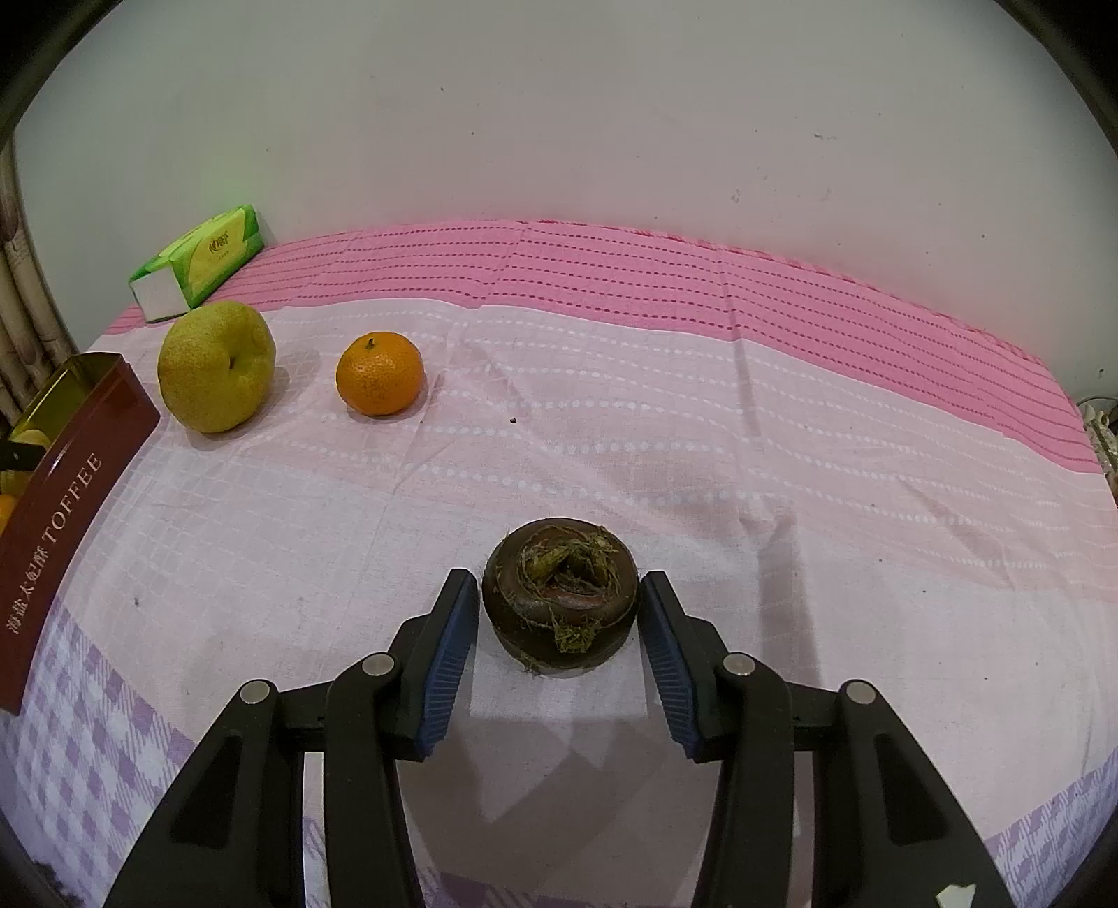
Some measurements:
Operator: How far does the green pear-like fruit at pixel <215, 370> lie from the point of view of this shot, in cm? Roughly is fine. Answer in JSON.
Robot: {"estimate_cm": 14}
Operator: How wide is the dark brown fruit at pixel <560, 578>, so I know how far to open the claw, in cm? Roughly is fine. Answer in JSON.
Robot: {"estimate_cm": 4}
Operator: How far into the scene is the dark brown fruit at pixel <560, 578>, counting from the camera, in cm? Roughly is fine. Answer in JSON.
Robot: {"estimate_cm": 11}
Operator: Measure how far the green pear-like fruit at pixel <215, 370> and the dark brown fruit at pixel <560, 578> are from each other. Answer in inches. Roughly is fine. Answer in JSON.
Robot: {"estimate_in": 7}
